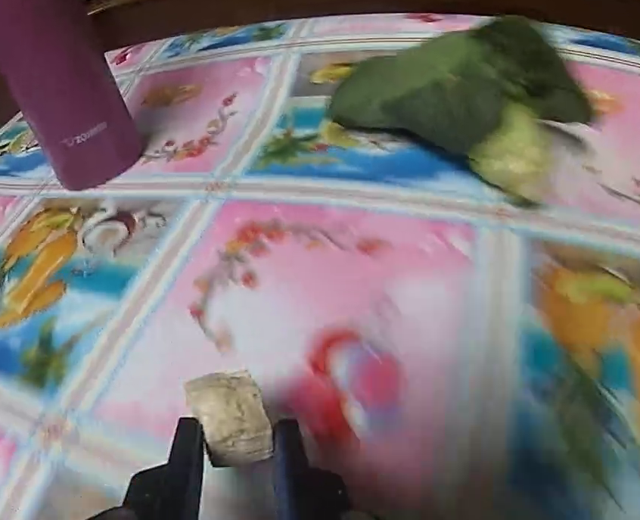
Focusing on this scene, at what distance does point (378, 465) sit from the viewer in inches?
5.08

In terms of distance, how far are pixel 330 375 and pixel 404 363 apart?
25 mm

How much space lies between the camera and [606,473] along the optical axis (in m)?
0.12

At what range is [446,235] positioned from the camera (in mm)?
195

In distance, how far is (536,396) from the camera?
138 mm

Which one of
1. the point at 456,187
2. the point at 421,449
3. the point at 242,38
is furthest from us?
the point at 242,38

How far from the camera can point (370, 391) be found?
147 mm

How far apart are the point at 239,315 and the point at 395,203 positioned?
3.52 inches

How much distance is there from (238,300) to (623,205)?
0.19 metres

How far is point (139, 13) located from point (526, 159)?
1.24 meters

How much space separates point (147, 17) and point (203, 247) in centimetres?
118.0

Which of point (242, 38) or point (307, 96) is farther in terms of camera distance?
point (242, 38)

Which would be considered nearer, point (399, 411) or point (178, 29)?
point (399, 411)

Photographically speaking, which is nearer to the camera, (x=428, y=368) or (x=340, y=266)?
(x=428, y=368)

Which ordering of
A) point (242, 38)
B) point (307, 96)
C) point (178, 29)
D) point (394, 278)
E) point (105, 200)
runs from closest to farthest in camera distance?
point (394, 278) → point (105, 200) → point (307, 96) → point (242, 38) → point (178, 29)

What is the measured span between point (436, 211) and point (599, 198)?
90 mm

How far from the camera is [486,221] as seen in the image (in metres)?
0.20

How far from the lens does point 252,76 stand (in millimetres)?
317

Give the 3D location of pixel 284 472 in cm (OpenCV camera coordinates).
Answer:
(-0.7, 4.8, 9.8)

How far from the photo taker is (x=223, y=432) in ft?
0.37

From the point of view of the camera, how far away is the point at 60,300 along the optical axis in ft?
0.65

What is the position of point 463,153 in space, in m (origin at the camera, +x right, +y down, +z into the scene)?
(0.071, -0.053, 0.217)

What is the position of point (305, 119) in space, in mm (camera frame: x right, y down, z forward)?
(-7, -88, 282)
